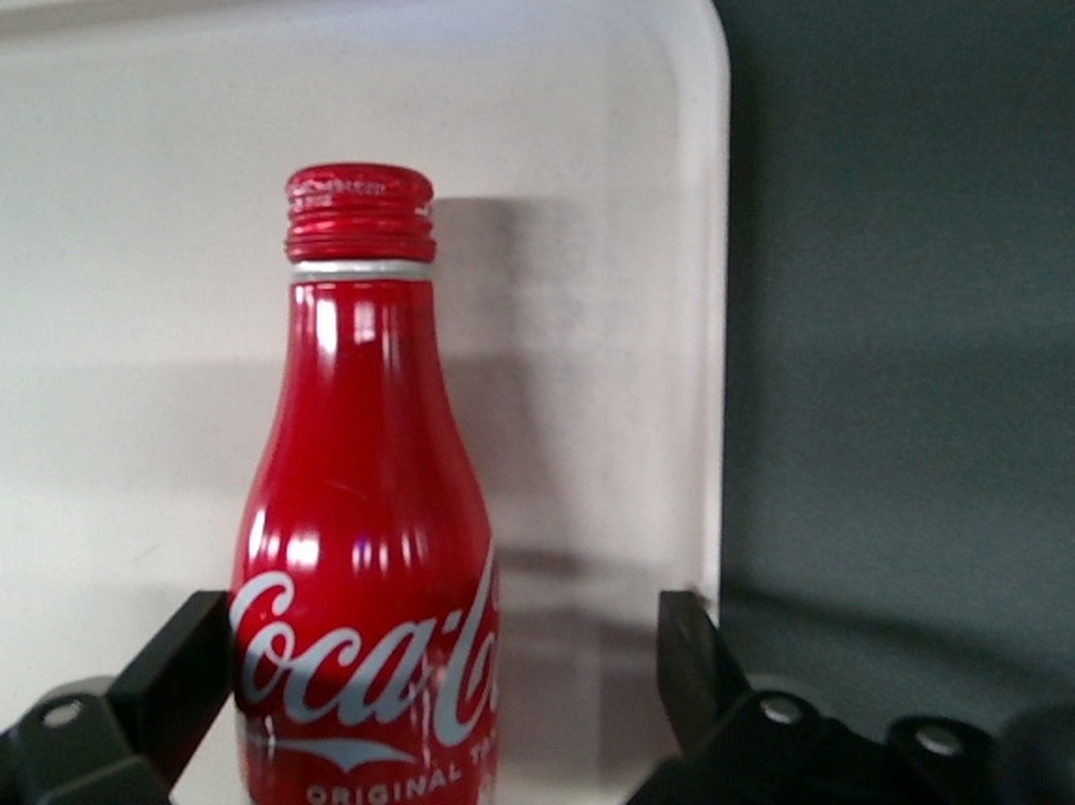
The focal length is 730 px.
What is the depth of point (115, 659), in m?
0.204
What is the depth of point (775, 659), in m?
0.160
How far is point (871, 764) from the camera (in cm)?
9.3
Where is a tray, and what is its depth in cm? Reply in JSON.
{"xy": [64, 282], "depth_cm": 20.4}
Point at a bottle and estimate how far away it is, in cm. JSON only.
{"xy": [361, 545], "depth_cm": 12.5}
